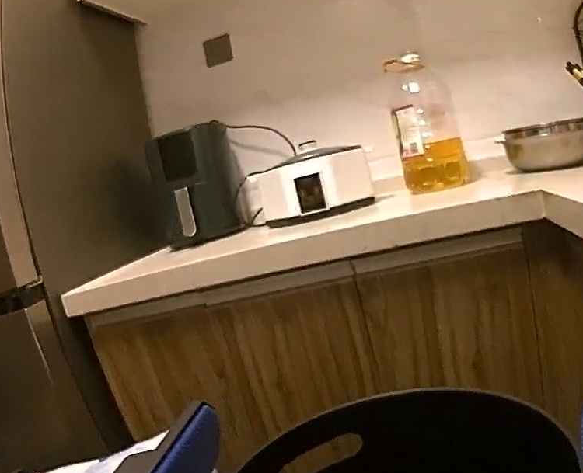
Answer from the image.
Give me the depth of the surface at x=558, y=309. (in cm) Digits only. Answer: 69.3
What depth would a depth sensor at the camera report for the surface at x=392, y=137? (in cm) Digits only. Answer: 126.4
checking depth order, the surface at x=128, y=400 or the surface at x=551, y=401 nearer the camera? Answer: surface at x=551, y=401
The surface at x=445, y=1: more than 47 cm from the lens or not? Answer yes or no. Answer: yes
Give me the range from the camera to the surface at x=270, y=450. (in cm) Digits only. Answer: 32.0
